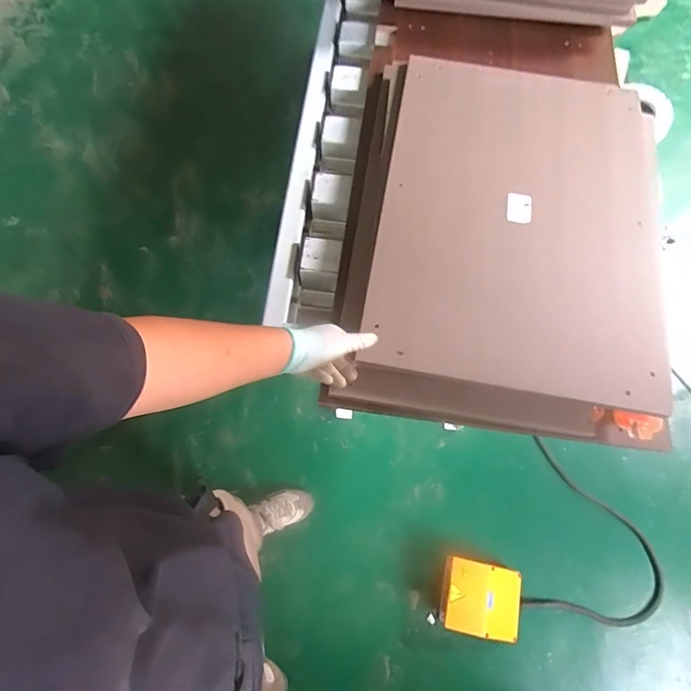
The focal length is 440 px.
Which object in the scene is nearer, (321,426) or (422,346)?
(422,346)

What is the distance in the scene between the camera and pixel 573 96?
3.015 ft

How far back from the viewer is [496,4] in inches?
42.91

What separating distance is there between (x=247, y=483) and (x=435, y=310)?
101.0cm

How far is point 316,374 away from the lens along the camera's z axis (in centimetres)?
67.7

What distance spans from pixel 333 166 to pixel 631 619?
1.51 meters

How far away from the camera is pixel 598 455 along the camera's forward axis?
1.47m

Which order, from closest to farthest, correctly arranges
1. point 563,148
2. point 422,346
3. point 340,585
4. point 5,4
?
point 422,346
point 563,148
point 340,585
point 5,4

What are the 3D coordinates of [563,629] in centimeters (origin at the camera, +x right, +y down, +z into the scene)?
(63.4, 82.8, 127.8)

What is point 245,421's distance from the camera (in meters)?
1.50

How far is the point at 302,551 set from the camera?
1376mm

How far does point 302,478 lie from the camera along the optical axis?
4.746 ft

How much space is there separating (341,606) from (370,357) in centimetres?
100.3

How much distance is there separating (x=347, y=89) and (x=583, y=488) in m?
1.38

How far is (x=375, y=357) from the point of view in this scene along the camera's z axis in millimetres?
676

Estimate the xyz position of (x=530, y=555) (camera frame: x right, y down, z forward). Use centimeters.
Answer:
(57.3, 65.0, 136.2)

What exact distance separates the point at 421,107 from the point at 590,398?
633 mm

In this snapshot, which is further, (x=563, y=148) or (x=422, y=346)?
(x=563, y=148)

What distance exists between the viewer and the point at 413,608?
1.30m

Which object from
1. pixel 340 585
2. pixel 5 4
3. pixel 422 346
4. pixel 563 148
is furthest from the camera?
pixel 5 4

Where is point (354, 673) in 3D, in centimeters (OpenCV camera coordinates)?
(2.6, 92.8, 124.3)

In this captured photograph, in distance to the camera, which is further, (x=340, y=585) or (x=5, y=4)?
(x=5, y=4)

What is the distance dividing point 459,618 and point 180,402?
1.12 metres
